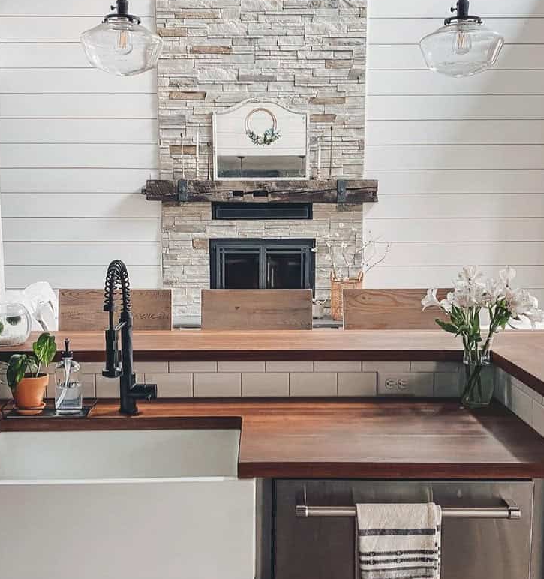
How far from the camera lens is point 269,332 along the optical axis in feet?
7.35

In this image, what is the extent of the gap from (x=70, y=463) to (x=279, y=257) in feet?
14.7

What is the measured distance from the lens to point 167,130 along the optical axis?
5.99 metres

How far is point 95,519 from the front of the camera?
1.36 m

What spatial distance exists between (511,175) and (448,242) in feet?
2.76

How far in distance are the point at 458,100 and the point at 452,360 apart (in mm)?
4731

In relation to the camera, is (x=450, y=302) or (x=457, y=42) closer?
(x=450, y=302)

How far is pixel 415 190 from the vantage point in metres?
6.14

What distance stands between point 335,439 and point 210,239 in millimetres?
4655

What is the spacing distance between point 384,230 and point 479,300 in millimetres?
4460

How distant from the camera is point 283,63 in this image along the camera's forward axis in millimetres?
5998

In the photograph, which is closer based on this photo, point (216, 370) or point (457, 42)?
point (216, 370)

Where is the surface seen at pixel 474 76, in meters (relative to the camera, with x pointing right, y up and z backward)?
(1.87, 1.96, -6.08)

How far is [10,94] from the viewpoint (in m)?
5.92

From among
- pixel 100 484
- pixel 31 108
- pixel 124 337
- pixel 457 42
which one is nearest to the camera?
pixel 100 484

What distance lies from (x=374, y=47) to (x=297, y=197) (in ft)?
5.08

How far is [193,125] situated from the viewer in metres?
6.00

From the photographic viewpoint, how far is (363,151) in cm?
608

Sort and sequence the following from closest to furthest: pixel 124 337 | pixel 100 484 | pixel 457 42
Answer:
pixel 100 484 < pixel 124 337 < pixel 457 42

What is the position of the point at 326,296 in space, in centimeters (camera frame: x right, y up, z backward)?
(52, -7, -614)

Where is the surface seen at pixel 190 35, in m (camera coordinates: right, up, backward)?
(-0.73, 2.29, -5.95)

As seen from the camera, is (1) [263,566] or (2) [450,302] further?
(2) [450,302]

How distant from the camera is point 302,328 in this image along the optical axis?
2.65m
